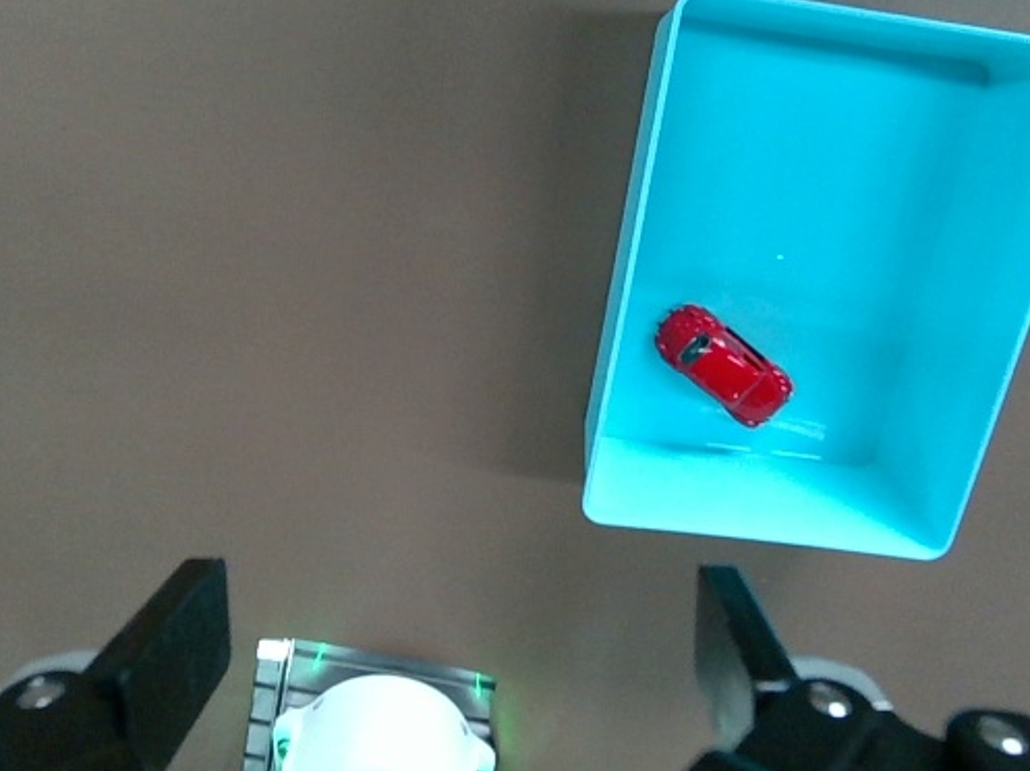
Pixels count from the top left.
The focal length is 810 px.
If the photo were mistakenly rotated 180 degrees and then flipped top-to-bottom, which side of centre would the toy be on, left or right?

left

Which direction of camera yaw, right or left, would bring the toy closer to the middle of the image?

right

